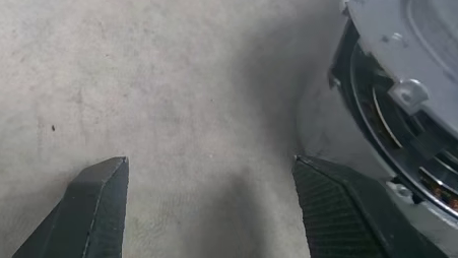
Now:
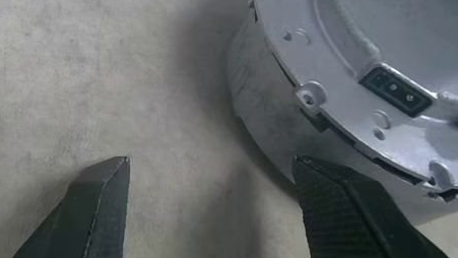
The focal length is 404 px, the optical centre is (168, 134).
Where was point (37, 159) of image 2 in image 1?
[148, 225]
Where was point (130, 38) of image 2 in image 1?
[219, 96]
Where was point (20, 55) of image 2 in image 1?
[120, 116]
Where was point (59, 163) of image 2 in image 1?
[168, 228]
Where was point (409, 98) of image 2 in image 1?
out of view
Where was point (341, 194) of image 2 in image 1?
on the gripper
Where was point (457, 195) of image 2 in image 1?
out of view
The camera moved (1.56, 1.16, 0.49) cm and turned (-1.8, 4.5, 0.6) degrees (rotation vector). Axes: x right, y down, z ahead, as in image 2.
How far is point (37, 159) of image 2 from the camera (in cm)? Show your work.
In image 1: (148, 225)
Lens distortion: small
Without the rotation = (148, 225) rotated by (1.8, -4.5, -0.6) degrees = (117, 213)
Parallax in x = 117 - 37 = 80 px
Pixels from centre = 117 - 168 = -51 px
Depth = (focal length * move right - pixels from centre * move ahead) / parallax = (404 * 1.56 - (-51) * 0.49) / 80 = (630.24 - (-24.99)) / 80 = 655.23 / 80 = 8.2 cm
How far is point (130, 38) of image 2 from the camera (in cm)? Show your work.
In image 1: (219, 96)
Lens distortion: small
Without the rotation = (219, 96) rotated by (1.8, -4.5, -0.6) degrees = (187, 83)
Parallax in x = 187 - 130 = 57 px
Pixels from centre = 187 - 168 = 19 px
Depth = (focal length * move right - pixels from centre * move ahead) / parallax = (404 * 1.56 - 19 * 0.49) / 57 = (630.24 - 9.31) / 57 = 620.93 / 57 = 10.9 cm
